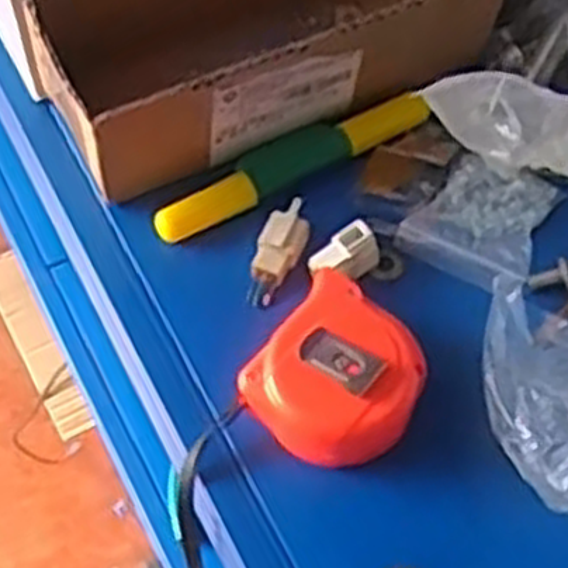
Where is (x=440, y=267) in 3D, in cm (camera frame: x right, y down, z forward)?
(6.9, -0.7, 48.4)

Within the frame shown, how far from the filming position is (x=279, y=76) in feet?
1.593

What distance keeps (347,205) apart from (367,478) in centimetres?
13.3

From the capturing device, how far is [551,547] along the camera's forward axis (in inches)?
16.77

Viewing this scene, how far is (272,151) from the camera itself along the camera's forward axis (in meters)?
0.523

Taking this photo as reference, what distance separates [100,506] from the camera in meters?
1.318

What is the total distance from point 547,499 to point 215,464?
134mm

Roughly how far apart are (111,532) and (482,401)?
93.6 centimetres

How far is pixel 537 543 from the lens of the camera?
42.7 centimetres

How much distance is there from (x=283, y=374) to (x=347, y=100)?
0.153 m

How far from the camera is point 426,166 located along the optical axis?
0.521 m

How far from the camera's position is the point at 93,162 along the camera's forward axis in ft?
1.573

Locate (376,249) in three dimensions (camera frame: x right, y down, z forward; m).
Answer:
(0.041, -0.015, 0.487)

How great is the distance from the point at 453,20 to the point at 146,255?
17.8 centimetres

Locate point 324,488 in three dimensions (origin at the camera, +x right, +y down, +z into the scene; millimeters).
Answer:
(16, 83, 442)

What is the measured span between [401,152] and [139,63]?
0.137 meters

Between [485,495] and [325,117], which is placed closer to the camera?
[485,495]

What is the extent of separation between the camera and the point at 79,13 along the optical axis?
1.621 ft

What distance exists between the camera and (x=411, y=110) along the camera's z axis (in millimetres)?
531
